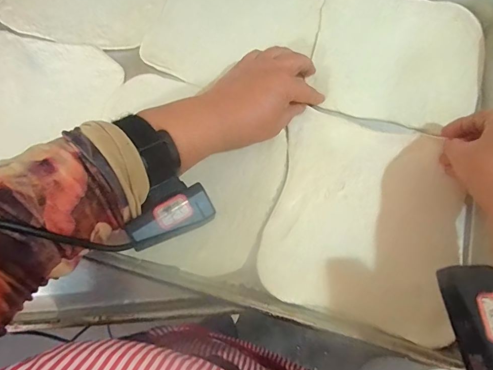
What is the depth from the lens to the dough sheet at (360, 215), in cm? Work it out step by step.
Edge pixels: (272, 209), (460, 256)
True size across the line of sight ≈ 18.9 cm
Apparent size = √((460 - 272)² + (256 - 209)²) = 194 px
Focal length ≈ 370 px
Depth = focal length × true size / apparent size = 370 × 18.9 / 194 = 36.0 cm
